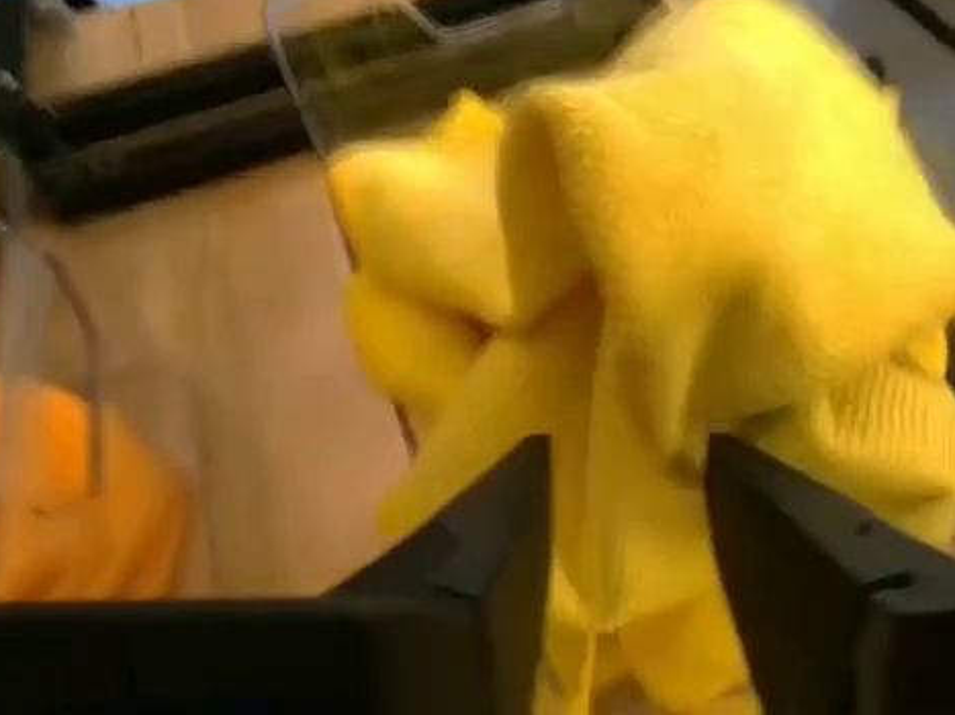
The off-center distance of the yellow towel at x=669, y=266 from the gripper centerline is 4 mm to the right.
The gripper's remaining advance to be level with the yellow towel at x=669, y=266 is 9 mm.
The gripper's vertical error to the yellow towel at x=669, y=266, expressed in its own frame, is 31 mm up.
